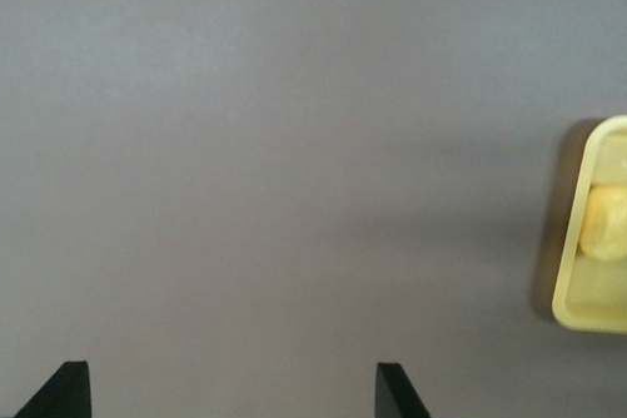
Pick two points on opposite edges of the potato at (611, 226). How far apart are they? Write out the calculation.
Actual size ≈ 8.9 cm
Edges: (605, 261), (620, 185)
Apparent size = √((620 − 605)² + (261 − 185)²) = 77 px
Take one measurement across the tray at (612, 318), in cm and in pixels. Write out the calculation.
Actual size ≈ 26.0 cm
Edges: (606, 119), (606, 329)
Apparent size = 329 − 119 = 210 px
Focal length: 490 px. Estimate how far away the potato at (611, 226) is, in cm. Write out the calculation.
Distance = focal length × actual size / apparent size = 490 × 8.9 / 77 = 56.6 cm
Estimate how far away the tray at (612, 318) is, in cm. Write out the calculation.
Distance = focal length × actual size / apparent size = 490 × 26.0 / 210 = 60.7 cm
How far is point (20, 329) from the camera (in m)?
0.70
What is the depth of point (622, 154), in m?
0.57
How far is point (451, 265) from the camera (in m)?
0.62
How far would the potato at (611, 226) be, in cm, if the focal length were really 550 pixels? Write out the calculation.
Distance = focal length × actual size / apparent size = 550 × 8.9 / 77 = 63.6 cm
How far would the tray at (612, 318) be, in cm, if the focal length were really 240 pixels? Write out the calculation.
Distance = focal length × actual size / apparent size = 240 × 26.0 / 210 = 29.7 cm
